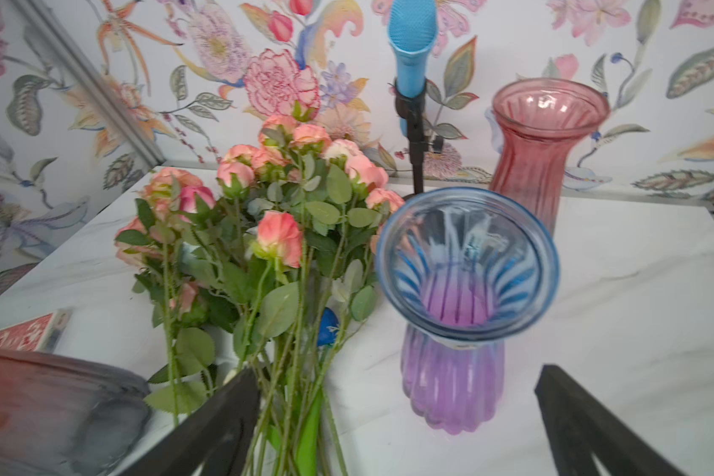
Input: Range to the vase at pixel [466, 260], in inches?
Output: 7.9 in
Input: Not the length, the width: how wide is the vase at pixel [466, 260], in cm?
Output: 7.5 cm
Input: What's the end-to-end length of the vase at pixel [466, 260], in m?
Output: 0.177 m
